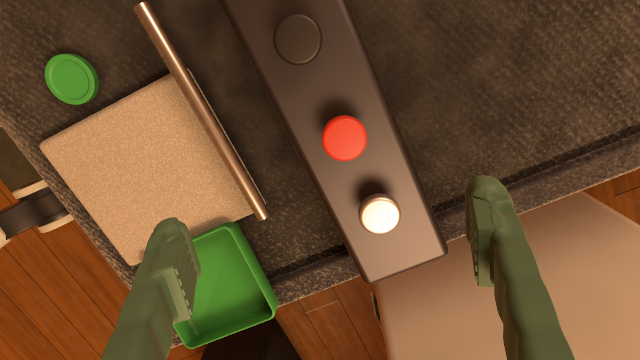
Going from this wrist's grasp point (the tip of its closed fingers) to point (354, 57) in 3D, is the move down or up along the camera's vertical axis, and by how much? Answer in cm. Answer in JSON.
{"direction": "up", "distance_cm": 14.0}

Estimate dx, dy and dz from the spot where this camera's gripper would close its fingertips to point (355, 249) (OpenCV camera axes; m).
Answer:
(0.038, 0.059, 0.260)

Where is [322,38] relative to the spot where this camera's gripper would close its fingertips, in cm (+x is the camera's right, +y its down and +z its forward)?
(-0.1, -14.7, 15.4)

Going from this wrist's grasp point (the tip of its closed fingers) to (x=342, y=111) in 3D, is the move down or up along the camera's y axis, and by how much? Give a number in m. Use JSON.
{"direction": "up", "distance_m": 0.091}

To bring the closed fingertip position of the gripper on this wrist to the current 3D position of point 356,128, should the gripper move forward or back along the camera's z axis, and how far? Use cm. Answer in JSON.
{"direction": "forward", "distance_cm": 17.9}

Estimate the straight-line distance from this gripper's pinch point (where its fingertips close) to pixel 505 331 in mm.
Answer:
89

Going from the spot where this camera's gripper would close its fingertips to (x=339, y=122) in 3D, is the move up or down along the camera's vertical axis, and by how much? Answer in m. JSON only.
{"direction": "up", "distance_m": 0.076}

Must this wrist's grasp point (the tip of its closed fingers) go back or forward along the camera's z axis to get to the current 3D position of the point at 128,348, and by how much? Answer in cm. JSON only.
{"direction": "back", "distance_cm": 7.2}

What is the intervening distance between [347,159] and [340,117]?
0.042 m

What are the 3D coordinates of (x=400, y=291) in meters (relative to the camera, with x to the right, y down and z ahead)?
(0.222, 0.308, 1.034)

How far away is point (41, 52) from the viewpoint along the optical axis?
0.397 metres

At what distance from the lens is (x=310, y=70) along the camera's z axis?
365mm

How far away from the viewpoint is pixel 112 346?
10.5cm

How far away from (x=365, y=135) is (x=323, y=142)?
41 mm

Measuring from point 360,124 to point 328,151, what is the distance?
4.0 centimetres

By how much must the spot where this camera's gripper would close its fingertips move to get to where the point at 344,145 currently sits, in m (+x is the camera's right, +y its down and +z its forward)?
(0.021, -0.055, 0.185)

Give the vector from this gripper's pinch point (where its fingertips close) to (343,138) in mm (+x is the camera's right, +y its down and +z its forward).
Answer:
(19, -62, 183)

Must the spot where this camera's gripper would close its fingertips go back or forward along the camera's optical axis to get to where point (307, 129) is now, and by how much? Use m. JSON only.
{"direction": "forward", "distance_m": 0.211}

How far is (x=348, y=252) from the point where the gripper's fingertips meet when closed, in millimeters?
298

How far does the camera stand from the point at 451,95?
40.5cm
